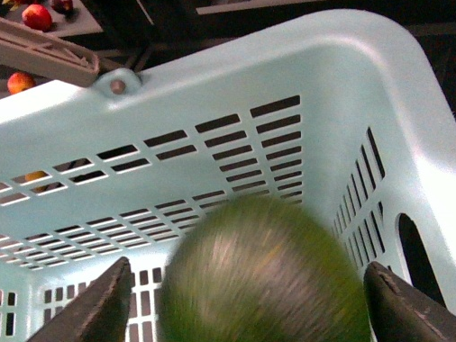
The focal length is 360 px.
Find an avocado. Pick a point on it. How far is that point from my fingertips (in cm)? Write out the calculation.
Where the fingertips would meet: pixel (243, 273), depth ≈ 10.0 cm
Avocado: pixel (262, 311), depth ≈ 8.4 cm
Forward = object depth − fingertip depth = 8.4 − 10.0 = -1.6 cm
Right of the fingertips ≈ 0.3 cm
Down from the fingertips ≈ 0.5 cm
Straight-line distance = √(forward² + right² + down²) = √((-1.6)² + 0.3² + 0.5²) = 1.7 cm
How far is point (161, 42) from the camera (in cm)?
82.9
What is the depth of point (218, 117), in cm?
18.2
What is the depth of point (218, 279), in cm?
8.8
